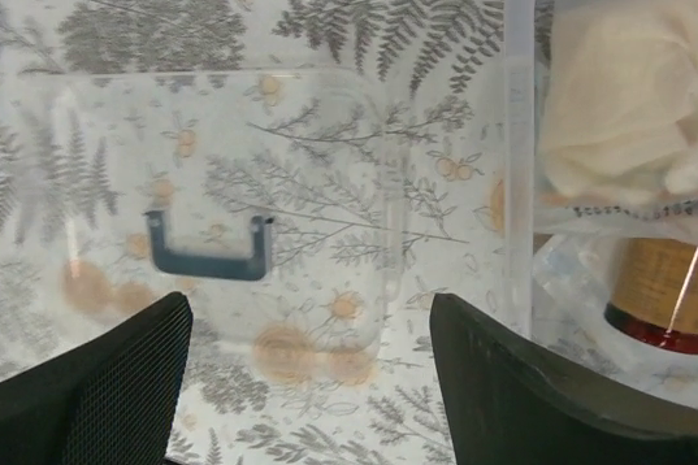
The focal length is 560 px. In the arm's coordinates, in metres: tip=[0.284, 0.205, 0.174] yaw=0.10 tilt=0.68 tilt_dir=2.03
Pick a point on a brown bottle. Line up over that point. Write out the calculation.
Brown bottle: at (666, 309)
Where the gripper would land: (399, 194)
Gap right in the image: about 0.119 m
Gap up in the image: about -0.033 m
Image right, in the arm's axes = (cos(yaw), sin(yaw)) = (cos(0.10), sin(0.10)) = (0.995, 0.100)
Image up, in the arm's axes = (-sin(yaw), cos(yaw)) = (-0.100, 0.995)
Move = gap right * image right + gap up * image up = 0.119 * (0.995, 0.100) + (-0.033) * (-0.100, 0.995) = (0.122, -0.021) m
Target = tip + move = (0.284, 0.205) + (0.122, -0.021) = (0.406, 0.184) m
Distance to move = sqrt(0.122^2 + (-0.021)^2) = 0.124 m
Lined up before the move (within 0.02 m)? 0.124 >= 0.02, so no
